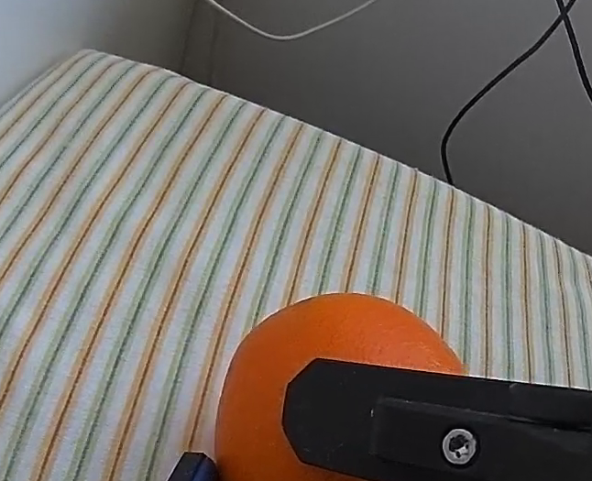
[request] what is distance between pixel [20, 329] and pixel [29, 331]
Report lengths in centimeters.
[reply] 0.3 centimeters
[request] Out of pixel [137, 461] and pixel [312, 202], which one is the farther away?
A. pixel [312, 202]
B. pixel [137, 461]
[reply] A
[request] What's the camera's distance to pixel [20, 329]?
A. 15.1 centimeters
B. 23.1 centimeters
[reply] A
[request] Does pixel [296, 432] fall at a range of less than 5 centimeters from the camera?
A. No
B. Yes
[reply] A
